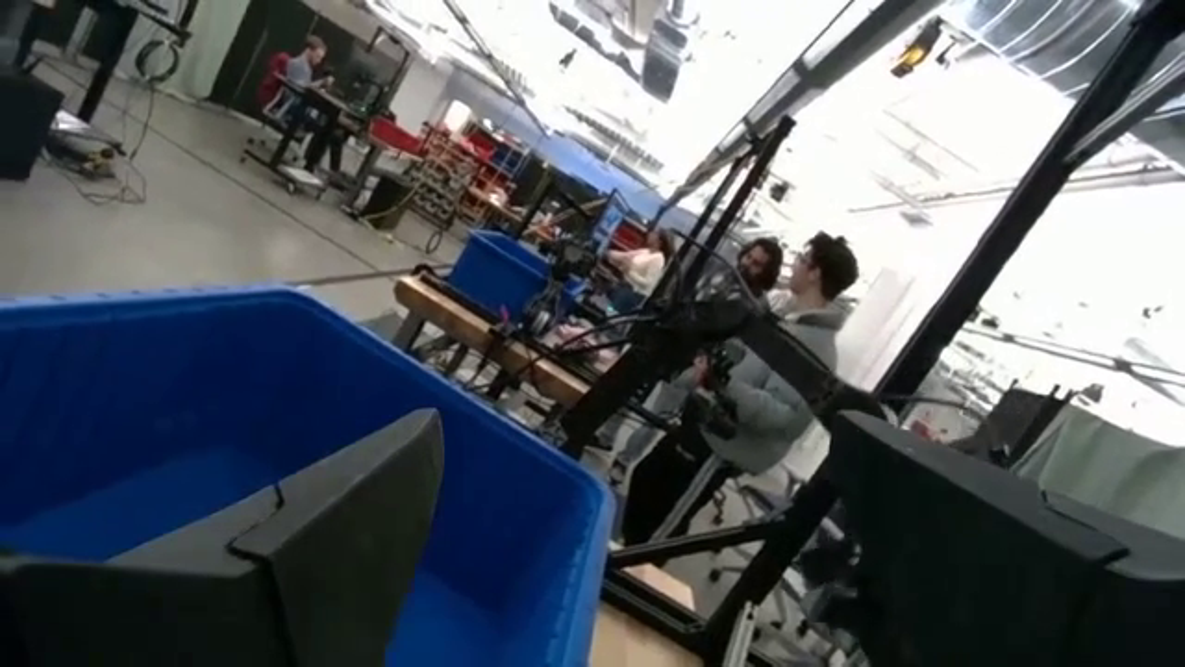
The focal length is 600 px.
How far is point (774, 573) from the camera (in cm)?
88.5
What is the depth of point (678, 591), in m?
1.030
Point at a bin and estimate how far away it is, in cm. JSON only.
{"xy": [500, 269], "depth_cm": 229.8}
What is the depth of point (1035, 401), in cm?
297.4
